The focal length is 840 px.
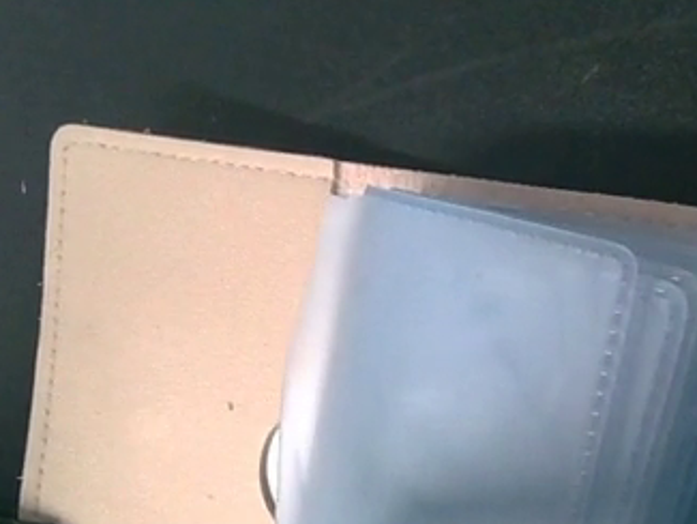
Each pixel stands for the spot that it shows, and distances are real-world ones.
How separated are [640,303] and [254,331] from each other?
72 millimetres

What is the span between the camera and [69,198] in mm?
157

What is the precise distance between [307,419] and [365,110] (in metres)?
0.054

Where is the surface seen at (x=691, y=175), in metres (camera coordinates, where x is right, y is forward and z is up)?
(0.044, 0.106, 0.011)

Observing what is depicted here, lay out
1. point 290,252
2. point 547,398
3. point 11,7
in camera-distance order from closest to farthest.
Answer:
point 547,398 < point 290,252 < point 11,7

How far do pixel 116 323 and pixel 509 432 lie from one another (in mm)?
85

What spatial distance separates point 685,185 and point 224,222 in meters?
0.075

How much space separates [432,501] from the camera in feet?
0.333

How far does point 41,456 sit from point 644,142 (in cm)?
12.3

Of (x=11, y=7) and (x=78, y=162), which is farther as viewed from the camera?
(x=11, y=7)

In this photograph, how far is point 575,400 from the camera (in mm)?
92

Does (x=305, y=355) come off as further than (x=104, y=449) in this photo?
No

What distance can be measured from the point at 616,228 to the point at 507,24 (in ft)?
0.127

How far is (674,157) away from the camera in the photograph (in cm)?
10.8

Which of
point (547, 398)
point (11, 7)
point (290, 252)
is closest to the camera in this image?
point (547, 398)

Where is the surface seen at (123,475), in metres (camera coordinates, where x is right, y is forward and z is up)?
(-0.041, 0.156, -0.040)

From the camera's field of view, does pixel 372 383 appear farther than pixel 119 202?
No

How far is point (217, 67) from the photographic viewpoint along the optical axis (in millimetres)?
167

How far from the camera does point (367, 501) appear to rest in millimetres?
108

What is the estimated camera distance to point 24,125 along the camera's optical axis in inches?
8.36

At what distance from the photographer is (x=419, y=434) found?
0.338 ft

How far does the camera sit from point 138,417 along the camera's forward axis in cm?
15.4

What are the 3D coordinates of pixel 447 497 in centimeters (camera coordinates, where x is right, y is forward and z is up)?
(1.2, 10.0, -2.9)
